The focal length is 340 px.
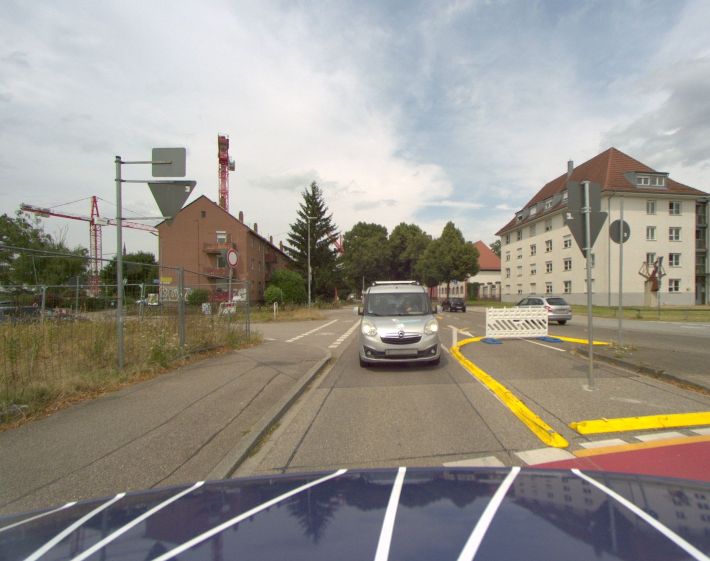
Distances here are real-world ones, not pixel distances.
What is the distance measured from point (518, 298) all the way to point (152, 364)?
165 ft

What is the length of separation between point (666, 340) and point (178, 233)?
4424cm

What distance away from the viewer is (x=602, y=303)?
102 feet

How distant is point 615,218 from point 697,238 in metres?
9.85

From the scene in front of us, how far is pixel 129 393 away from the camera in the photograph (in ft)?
18.9

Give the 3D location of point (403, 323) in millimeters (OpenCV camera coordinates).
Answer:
(1104, 943, 7252)

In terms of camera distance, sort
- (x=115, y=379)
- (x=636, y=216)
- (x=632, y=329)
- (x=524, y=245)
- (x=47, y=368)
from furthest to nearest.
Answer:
1. (x=524, y=245)
2. (x=636, y=216)
3. (x=632, y=329)
4. (x=115, y=379)
5. (x=47, y=368)

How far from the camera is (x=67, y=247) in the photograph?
55011 millimetres

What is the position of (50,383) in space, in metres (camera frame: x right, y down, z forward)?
(-4.19, 1.47, 5.33)

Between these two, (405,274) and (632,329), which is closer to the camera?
(632,329)

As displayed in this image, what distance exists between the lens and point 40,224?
176 feet

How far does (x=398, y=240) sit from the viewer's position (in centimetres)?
7020

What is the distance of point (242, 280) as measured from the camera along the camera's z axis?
136 ft

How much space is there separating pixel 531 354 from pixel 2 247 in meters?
93.5

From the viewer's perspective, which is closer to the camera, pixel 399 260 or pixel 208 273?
pixel 208 273

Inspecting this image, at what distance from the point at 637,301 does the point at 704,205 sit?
14.0 meters

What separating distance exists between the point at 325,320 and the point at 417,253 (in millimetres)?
42210

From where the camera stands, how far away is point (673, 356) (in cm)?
669

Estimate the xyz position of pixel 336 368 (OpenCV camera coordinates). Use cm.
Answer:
(-37, 205, 788)

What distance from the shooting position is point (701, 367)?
5591 mm

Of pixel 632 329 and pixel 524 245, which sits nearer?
pixel 632 329

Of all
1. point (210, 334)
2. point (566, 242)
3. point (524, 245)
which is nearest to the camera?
point (210, 334)

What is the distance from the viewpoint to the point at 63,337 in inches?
273
